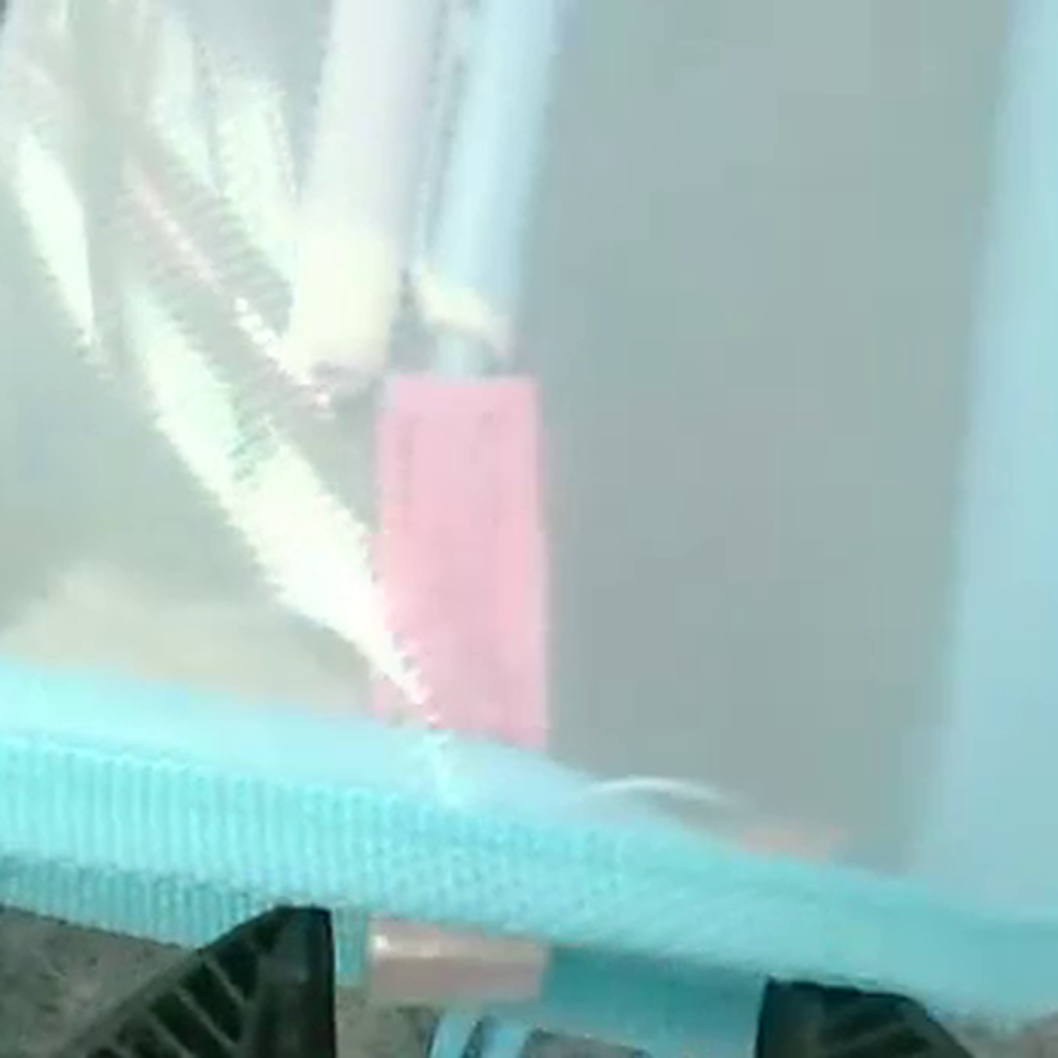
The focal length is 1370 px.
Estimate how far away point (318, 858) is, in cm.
11.9
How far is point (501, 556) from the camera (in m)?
0.163
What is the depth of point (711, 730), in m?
0.159
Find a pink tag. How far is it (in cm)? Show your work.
Location: (464, 532)
Edges: (376, 562), (544, 562)
Size in pixels = 544 - 376 = 168 px
True size: about 2.0 cm
Distance = focal length * true size / size in pixels = 1370 * 2.0 / 168 = 16.3 cm
